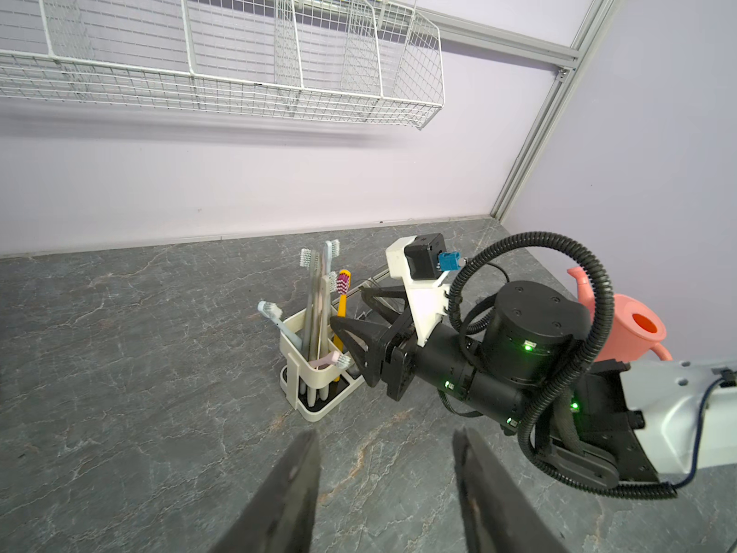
**Question:** Okay, how far behind the toothbrush holder at (300, 373) does the spot at (430, 50) sit in millimetres? Roughly is fine. Write numbers in words.
**Answer:** Two hundred six millimetres

**Question:** does the spot at (254, 267) exceed 400 millimetres in distance from the camera
**Answer:** Yes

**Question:** From the toothbrush holder at (300, 373), how far is the spot at (734, 95) in millimetres? Roughly is fine. Write numbers in words.
**Answer:** Eight hundred two millimetres

**Question:** Of the two, the spot at (163, 475) and the spot at (255, 418), which is closest to the camera?
**Answer:** The spot at (163, 475)

**Question:** So how far away from us is the spot at (734, 95) in this picture in millimetres? Roughly is fine. Write numbers in words.
**Answer:** Four hundred eighty-nine millimetres

